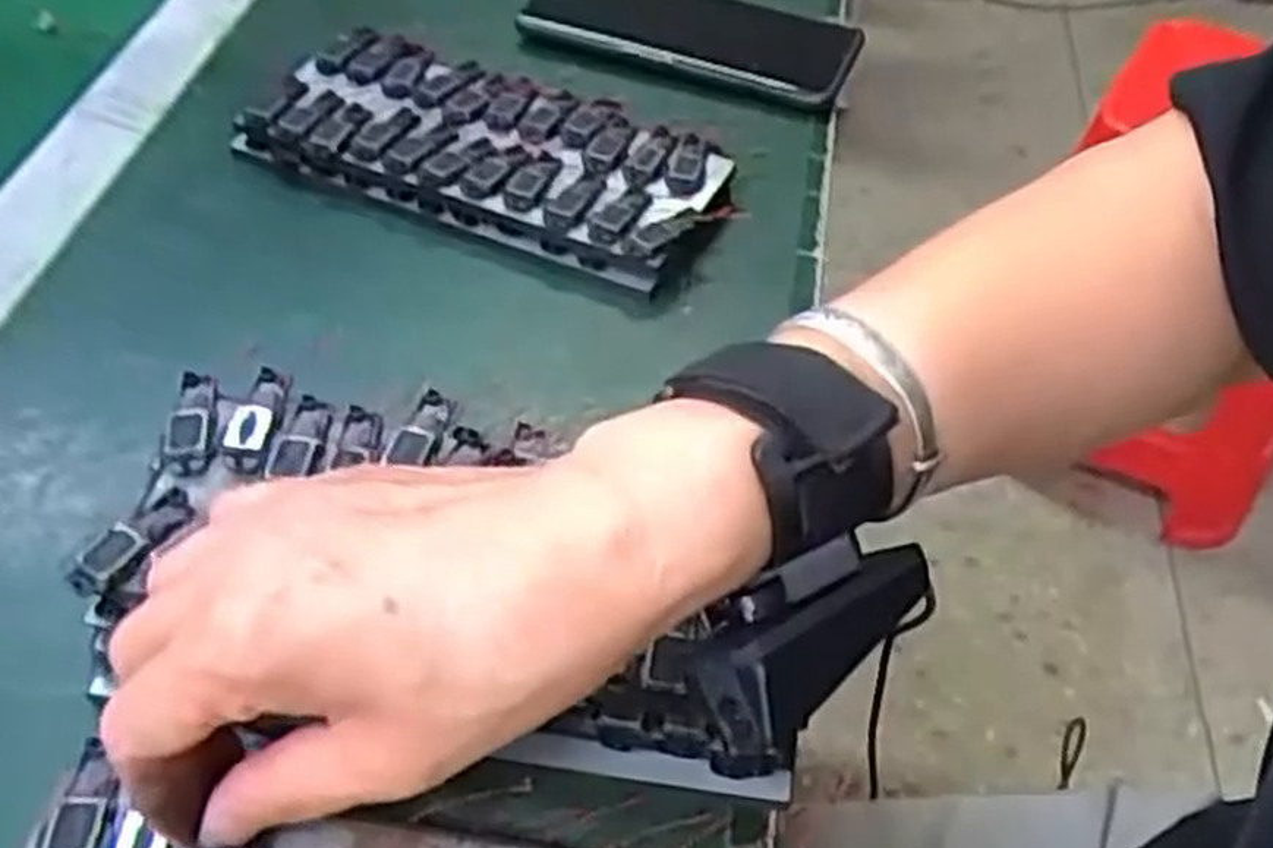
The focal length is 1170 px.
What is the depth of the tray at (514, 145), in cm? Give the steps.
Opposite edges: (282, 78), (712, 221)
True size ≈ 19.5 cm
Size in the image = √((712 − 282)² + (221 − 78)²) = 453 px
Distance from the camera = focal length × true size / size in the image = 1170 × 19.5 / 453 = 50.4 cm
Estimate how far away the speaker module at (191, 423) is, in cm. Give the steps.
Opposite edges: (209, 376), (176, 476)
True size ≈ 3.2 cm
Size in the image = √((209 − 176)² + (476 − 376)²) = 105 px
Distance from the camera = focal length × true size / size in the image = 1170 × 3.2 / 105 = 35.7 cm
